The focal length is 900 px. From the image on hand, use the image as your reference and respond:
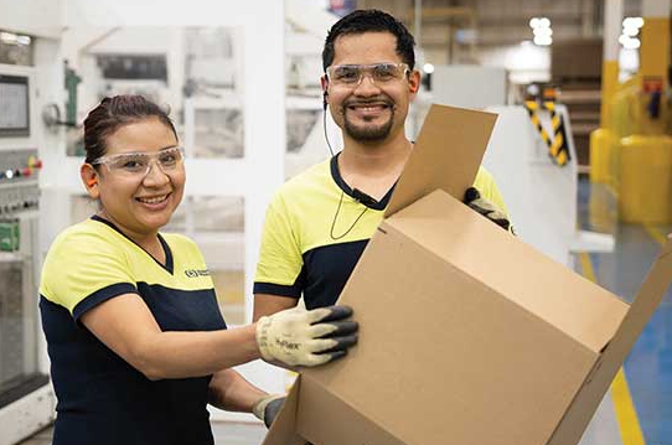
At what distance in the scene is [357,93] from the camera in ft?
6.01

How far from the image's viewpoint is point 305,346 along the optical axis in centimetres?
143

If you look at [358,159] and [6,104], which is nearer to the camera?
[358,159]

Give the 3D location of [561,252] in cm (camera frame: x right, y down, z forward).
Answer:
(144, 19, 578)

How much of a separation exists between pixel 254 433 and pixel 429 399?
3060 millimetres

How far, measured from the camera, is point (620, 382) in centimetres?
537

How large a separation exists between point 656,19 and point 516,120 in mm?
8103

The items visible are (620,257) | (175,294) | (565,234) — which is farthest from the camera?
(620,257)

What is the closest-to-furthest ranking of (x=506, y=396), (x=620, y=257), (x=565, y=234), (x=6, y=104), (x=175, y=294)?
(x=506, y=396) → (x=175, y=294) → (x=6, y=104) → (x=565, y=234) → (x=620, y=257)

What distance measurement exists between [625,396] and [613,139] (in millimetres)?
11445

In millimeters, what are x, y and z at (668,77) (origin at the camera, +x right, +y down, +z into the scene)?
(4428, -1928, 12137)

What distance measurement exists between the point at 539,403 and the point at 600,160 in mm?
17599

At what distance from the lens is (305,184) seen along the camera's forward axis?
6.32ft

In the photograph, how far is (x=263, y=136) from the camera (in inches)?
164

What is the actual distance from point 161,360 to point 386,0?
9.06 m

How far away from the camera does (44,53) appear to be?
431 centimetres

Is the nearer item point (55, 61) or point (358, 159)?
point (358, 159)

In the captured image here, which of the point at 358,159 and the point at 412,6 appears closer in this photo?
the point at 358,159

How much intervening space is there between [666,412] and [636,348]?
135 centimetres

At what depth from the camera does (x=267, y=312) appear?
194 cm

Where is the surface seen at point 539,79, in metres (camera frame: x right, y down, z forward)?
(5.75, -4.02, 25.63)

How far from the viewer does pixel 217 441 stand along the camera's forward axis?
14.0ft

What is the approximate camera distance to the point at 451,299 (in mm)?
1454
